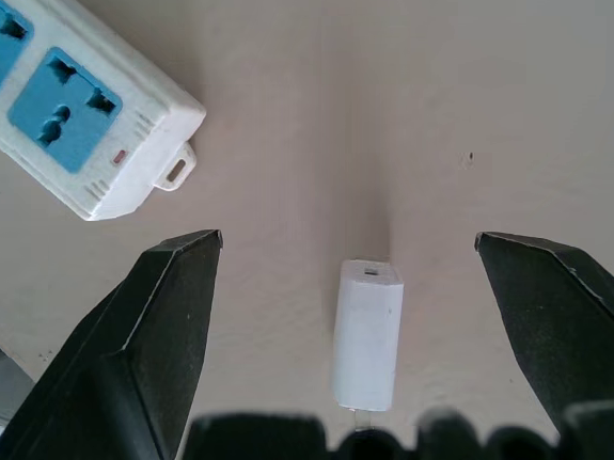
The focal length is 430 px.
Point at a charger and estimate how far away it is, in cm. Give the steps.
Location: (366, 332)
Edges: (335, 333), (398, 339)
Size in pixels = √((398 − 335)² + (339 − 333)²) = 63 px
Real size ≈ 2.2 cm
Distance = focal length × real size ÷ size in pixels = 430 × 2.2 ÷ 63 = 15.0 cm
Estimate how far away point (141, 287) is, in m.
0.068
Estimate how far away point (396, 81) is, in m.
0.178
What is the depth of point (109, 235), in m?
0.190
